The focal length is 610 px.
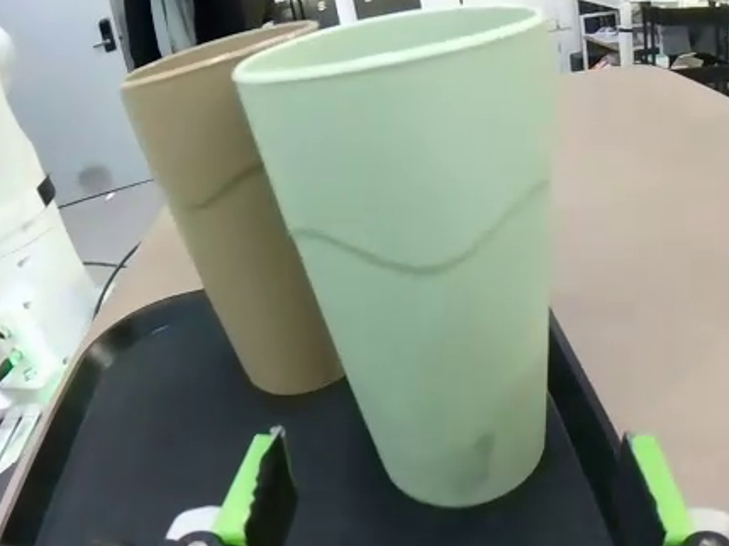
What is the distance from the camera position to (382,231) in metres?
0.146

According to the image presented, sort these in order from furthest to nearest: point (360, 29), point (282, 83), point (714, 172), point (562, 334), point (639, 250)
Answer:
1. point (714, 172)
2. point (639, 250)
3. point (562, 334)
4. point (360, 29)
5. point (282, 83)

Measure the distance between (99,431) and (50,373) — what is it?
1.186 feet

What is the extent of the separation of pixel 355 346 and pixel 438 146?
73mm

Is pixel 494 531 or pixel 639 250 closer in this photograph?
pixel 494 531

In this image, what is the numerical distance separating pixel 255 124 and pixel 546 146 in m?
0.077

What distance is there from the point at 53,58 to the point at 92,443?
13.040ft

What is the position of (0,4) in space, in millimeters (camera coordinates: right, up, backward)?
(-2461, 1764, -3250)

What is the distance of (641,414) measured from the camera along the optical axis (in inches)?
8.97

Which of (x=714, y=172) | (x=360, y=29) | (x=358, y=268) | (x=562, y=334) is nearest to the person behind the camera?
(x=358, y=268)

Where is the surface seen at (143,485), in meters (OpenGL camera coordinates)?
(-0.103, -0.096, -0.254)

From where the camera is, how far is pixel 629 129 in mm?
504

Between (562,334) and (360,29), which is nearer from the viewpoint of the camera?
(360,29)

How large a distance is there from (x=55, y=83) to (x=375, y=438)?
4111 millimetres

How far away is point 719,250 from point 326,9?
3.843 metres

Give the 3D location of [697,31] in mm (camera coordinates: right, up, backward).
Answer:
(1631, 1216, -2525)

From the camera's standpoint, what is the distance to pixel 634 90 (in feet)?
1.979

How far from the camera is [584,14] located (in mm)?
3308

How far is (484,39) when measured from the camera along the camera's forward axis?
0.123m

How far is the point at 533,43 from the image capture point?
13.3 centimetres

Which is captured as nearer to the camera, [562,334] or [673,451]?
[673,451]

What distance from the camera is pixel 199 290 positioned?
1.236 feet

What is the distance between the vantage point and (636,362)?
0.255m
